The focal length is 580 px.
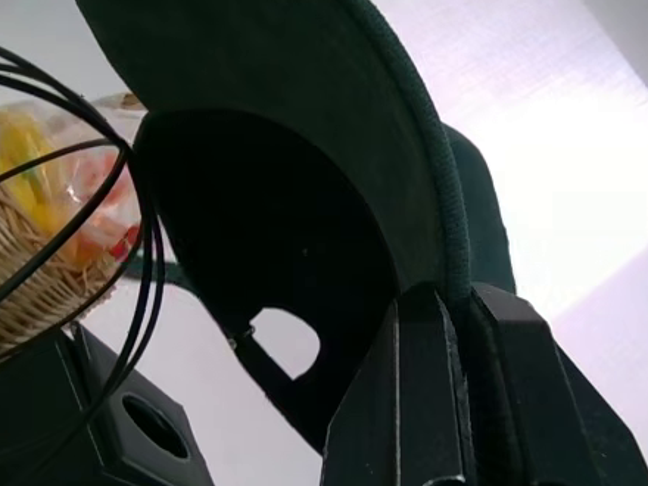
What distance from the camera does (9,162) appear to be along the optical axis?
0.426 m

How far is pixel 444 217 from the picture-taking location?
85 mm

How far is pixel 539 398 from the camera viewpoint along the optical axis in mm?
64

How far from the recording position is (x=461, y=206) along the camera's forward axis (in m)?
0.085

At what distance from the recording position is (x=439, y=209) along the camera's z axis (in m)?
0.085

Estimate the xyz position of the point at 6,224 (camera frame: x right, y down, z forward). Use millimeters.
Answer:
(-216, -12, 406)

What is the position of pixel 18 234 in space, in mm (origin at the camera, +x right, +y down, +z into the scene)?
(-210, -5, 410)

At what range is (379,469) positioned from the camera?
0.060 metres

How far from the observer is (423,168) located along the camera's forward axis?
0.087 m

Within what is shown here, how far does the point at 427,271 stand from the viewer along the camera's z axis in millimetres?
97

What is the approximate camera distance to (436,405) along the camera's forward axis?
0.209ft

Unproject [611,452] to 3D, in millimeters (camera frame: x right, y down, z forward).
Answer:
(31, 23, 60)
